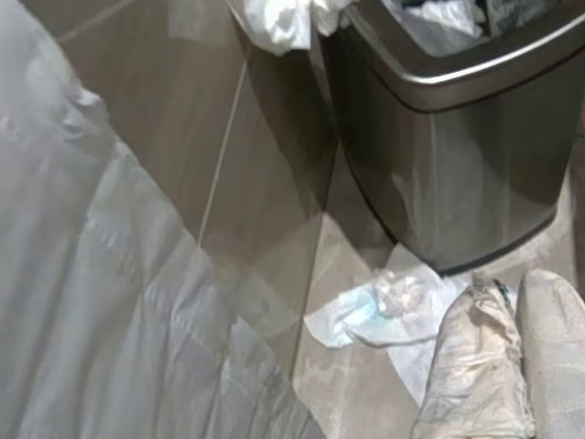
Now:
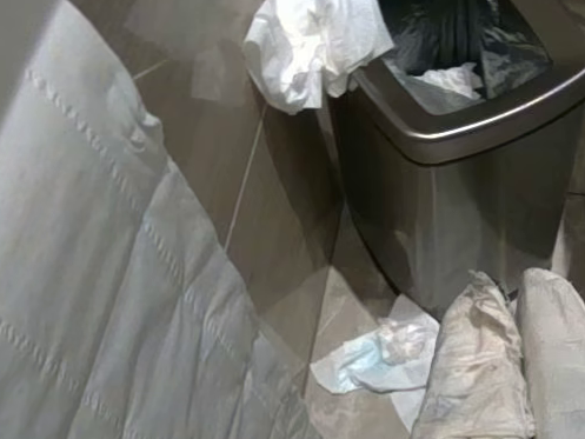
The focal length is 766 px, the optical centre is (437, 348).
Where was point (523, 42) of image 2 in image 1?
out of view
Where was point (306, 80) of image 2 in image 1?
[293, 17]
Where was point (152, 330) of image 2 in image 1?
[104, 341]
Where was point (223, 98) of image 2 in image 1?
[203, 36]
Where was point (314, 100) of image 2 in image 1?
[303, 39]
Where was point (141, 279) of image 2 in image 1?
[87, 286]
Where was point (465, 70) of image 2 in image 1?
[466, 1]
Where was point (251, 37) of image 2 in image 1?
out of view
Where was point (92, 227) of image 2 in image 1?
[16, 237]
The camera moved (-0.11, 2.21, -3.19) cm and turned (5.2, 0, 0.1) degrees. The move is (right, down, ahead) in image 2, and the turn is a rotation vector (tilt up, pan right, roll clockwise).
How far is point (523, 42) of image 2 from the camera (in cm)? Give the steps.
In image 1: out of view, so can't triangulate
Depth by eye ≈ 64.2 cm
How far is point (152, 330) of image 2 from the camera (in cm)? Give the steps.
In image 1: (104, 341)
Lens distortion: small
With the camera's turn undone = (104, 341) rotated by (-5.2, 0, -0.1) degrees = (103, 411)
Parallax in y = 411 - 330 = 81 px
Pixels from centre = 411 - 348 = 63 px
Depth = (focal length · move down - pixels from centre · move ahead) / parallax = (766 · 2.21 - 63 · (-3.19)) / 81 = (1692.86 - (-200.97)) / 81 = 1893.83 / 81 = 23.4 cm
